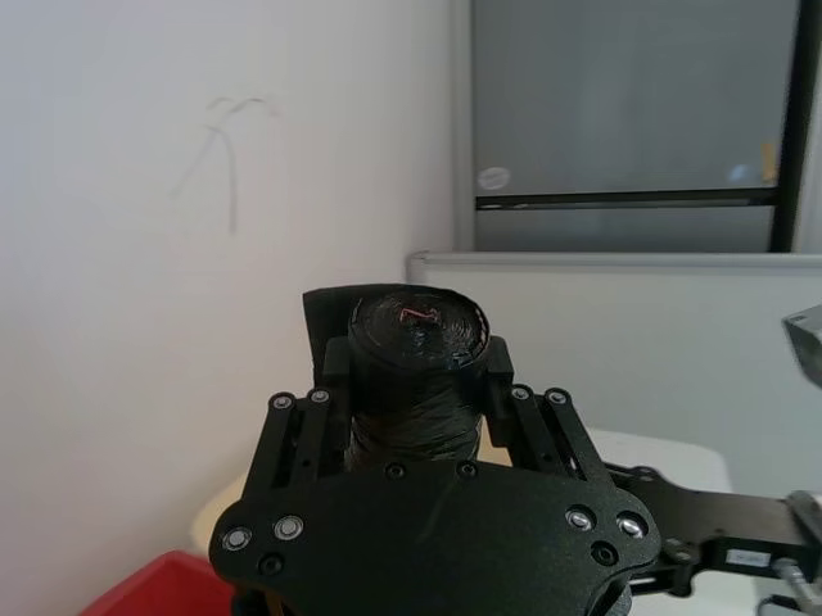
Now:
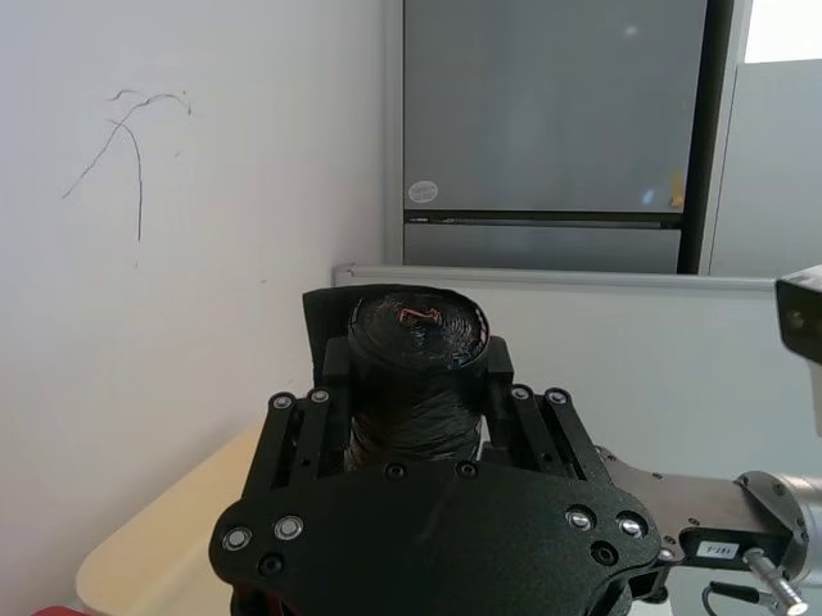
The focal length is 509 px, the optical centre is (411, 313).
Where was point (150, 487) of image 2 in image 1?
[247, 457]
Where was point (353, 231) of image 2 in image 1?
[426, 220]
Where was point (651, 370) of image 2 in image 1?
[737, 354]
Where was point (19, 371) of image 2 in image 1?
[141, 350]
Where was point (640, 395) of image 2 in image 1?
[725, 381]
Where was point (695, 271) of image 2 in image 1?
[788, 249]
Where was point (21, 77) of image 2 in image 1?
[138, 95]
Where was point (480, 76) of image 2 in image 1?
[552, 57]
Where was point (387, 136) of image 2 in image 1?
[457, 125]
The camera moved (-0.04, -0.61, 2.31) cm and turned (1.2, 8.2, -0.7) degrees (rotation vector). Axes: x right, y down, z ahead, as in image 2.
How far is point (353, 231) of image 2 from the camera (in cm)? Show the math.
Same point in image 1: (426, 220)
Lens distortion: small
Without the rotation = (426, 220) rotated by (-1.2, -8.2, 0.7) degrees = (354, 230)
Parallax in x = 354 - 353 = 1 px, too small to triangulate
Estimated depth ≈ 98.2 cm
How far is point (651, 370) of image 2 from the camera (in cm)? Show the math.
Same point in image 1: (737, 354)
Lens distortion: small
Without the rotation = (737, 354) rotated by (-1.2, -8.2, 0.7) degrees = (642, 365)
Parallax in x = 642 - 651 = -9 px, too small to triangulate
Estimated depth ≈ 83.8 cm
